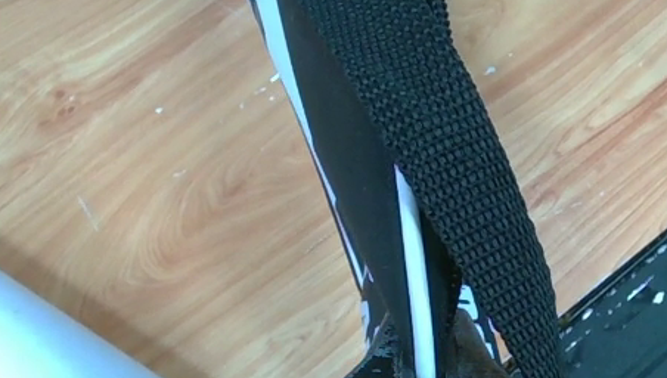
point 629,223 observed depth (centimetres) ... 34.7
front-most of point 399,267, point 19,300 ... point 399,267
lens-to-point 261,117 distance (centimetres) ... 38.6
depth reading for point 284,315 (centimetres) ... 36.0
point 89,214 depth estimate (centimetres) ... 38.6
